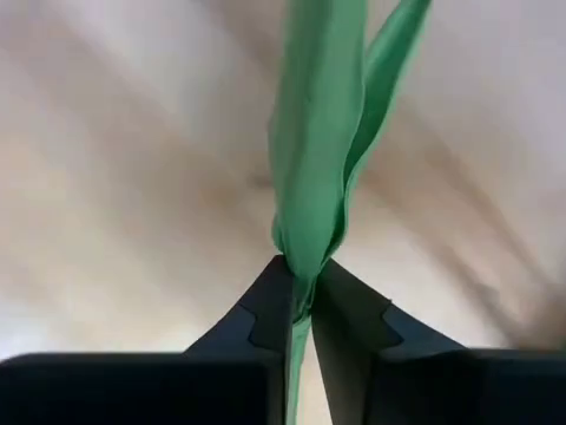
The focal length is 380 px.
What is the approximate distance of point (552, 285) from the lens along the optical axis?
0.13 metres

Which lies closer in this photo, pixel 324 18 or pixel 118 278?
pixel 324 18

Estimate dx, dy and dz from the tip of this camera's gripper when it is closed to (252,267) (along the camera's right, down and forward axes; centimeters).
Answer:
(-1.7, 0.2, 2.3)

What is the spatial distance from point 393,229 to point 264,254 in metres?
0.04

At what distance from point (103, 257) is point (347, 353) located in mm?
99

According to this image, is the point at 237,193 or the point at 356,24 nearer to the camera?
the point at 356,24

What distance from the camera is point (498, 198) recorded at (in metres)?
0.12

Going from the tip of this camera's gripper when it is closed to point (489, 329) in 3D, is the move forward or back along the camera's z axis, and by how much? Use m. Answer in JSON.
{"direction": "forward", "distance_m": 0.025}

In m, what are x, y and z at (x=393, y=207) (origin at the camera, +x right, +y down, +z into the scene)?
(0.035, -0.002, 0.122)

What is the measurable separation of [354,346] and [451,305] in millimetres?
77

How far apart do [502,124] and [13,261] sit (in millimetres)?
172

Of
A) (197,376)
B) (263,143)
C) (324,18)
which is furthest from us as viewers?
(263,143)

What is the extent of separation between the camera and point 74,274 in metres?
0.14

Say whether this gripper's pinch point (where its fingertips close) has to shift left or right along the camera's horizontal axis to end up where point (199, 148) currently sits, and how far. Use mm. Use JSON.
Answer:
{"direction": "left", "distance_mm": 33}

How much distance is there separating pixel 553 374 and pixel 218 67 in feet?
0.34

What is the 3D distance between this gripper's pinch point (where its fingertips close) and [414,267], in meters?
0.04

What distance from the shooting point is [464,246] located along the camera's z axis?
12.5 cm

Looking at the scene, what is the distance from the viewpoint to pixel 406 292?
0.13m

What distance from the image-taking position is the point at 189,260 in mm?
133

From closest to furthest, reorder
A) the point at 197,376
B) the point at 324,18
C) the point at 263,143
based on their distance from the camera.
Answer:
1. the point at 197,376
2. the point at 324,18
3. the point at 263,143

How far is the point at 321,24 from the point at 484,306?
105mm

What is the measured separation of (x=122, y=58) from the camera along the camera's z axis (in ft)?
0.37

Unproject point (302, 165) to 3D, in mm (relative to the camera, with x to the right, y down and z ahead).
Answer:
(5, -13, 106)

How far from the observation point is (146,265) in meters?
0.14

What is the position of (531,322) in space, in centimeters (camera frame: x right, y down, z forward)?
(8.5, 3.8, 13.2)

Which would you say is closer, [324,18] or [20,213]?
[324,18]

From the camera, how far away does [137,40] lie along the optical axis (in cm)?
11.1
